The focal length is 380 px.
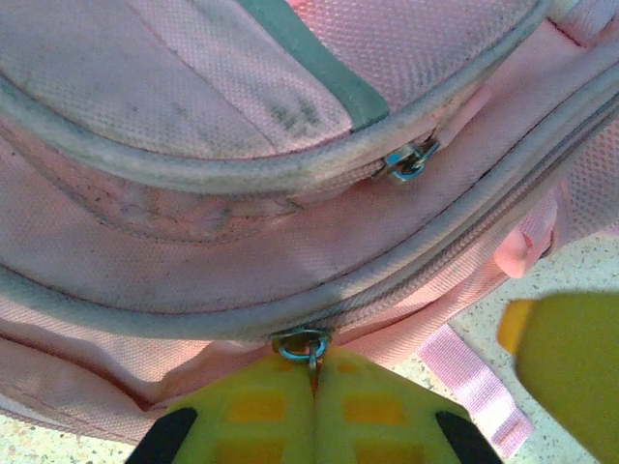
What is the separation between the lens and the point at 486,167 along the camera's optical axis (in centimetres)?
9.4

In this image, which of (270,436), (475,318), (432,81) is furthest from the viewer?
(475,318)

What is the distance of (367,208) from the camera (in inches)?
3.51

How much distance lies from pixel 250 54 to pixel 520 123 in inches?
2.81

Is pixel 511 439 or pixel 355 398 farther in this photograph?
pixel 511 439

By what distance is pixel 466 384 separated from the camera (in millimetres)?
218

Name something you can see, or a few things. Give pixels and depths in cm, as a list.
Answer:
- loose webbing strap (474, 382): 21.9 cm

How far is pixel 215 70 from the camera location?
2.96 inches

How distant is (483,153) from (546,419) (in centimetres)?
21.5

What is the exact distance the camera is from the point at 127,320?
83mm

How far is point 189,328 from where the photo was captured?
0.273ft

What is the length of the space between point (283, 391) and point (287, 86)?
0.194 ft

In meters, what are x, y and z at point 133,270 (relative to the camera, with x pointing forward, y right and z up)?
(0.087, -0.041, -0.009)

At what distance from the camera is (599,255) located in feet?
0.80

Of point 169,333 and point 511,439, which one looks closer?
point 169,333

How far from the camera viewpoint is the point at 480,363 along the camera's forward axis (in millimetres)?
220

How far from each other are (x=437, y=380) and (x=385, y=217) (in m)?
0.16

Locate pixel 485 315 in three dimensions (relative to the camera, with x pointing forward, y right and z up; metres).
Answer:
(0.222, 0.104, -0.050)
